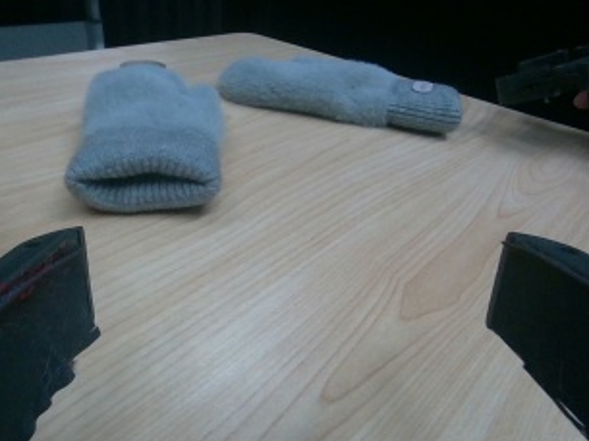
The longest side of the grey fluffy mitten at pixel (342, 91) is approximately 8 inches.
